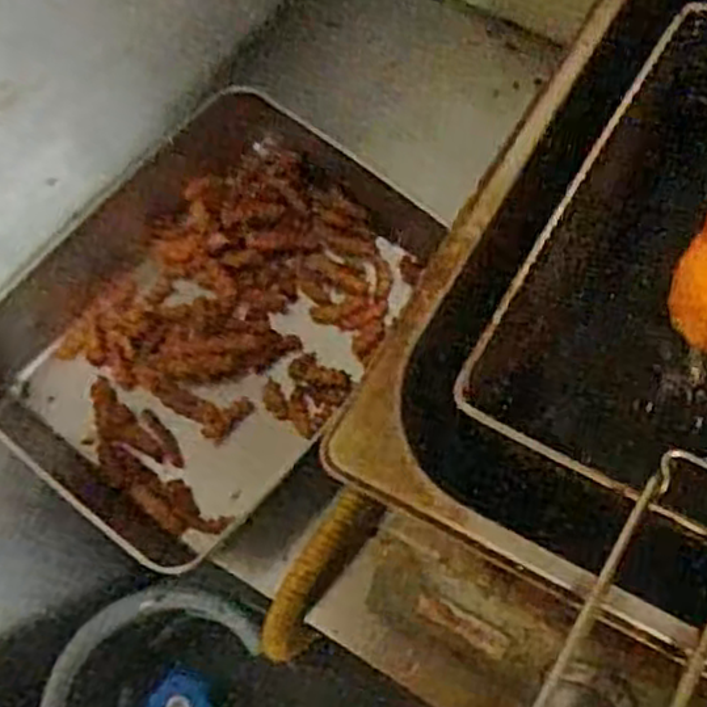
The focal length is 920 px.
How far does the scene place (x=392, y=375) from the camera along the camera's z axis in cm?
36.1

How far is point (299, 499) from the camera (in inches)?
27.51

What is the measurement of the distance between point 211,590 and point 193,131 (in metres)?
0.362

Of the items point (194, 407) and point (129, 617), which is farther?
point (129, 617)

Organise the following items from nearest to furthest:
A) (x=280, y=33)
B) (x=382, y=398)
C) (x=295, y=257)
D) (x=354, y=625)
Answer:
(x=382, y=398), (x=354, y=625), (x=295, y=257), (x=280, y=33)

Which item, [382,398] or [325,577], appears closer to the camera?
[382,398]

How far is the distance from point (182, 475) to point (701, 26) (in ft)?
1.481

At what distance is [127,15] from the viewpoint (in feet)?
2.340

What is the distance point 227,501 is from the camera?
67.6 centimetres

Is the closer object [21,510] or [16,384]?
[16,384]

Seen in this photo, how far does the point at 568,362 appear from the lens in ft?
1.418

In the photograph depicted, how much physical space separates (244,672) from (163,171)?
40.6 centimetres

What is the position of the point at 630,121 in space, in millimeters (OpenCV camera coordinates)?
(133, -112, 426)

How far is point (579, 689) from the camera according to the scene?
1.615 feet

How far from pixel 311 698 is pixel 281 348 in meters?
0.308

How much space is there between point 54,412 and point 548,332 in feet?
1.335

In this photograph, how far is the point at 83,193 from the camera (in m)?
0.752

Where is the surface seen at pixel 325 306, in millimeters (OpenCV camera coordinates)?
(-18, -35, 698)

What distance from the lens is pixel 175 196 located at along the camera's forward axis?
2.405ft

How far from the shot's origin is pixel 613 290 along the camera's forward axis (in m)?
0.435

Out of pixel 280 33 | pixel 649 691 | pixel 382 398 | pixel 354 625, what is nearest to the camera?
pixel 382 398

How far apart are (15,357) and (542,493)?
16.95 inches

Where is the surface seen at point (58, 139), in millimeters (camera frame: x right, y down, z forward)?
(-210, -156, 712)
